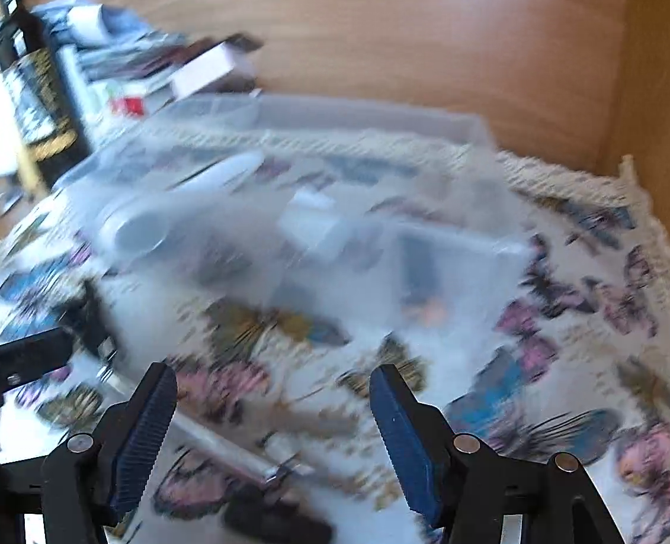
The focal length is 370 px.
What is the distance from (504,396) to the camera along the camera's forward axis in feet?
0.542

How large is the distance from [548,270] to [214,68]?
351 mm

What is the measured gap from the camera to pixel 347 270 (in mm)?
168

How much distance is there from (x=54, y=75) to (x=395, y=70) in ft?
1.177

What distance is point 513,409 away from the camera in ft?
0.525

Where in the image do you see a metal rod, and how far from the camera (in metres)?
(233, 453), 0.127 metres

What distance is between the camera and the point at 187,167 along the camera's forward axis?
0.324 meters

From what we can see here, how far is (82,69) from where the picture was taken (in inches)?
10.64

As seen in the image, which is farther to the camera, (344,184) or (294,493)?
(344,184)

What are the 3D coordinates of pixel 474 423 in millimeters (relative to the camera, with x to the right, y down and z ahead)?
(69, 70, 155)

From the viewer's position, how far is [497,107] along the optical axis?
355mm

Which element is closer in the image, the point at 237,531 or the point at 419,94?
the point at 237,531

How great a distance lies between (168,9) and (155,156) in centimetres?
20.9

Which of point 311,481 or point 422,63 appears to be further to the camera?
point 422,63

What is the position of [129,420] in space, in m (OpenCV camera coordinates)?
(-0.049, 0.037, 0.074)

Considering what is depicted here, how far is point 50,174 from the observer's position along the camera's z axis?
29.5 centimetres

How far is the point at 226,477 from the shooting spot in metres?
0.131

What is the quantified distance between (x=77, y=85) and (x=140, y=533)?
40.3cm
